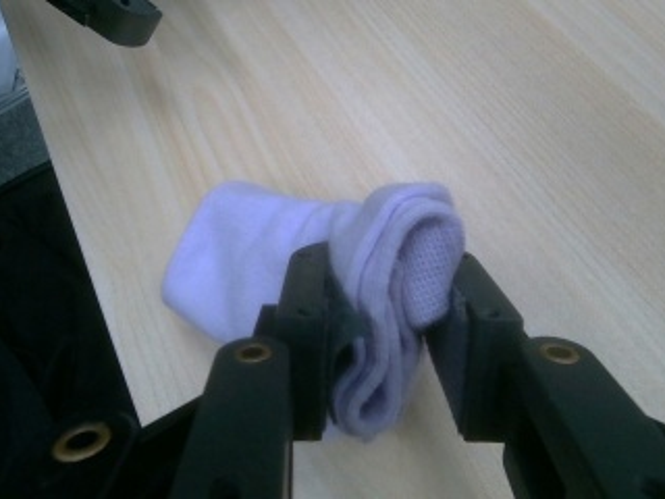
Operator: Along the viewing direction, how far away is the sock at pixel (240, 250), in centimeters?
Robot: I'd say 11.1 centimeters.
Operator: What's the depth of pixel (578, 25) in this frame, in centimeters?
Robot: 15.9 centimeters from the camera.
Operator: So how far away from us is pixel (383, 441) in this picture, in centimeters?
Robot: 13.0 centimeters.
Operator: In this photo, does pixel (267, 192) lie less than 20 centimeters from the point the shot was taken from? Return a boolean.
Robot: true
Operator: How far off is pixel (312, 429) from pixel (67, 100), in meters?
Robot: Close to 0.188 meters.
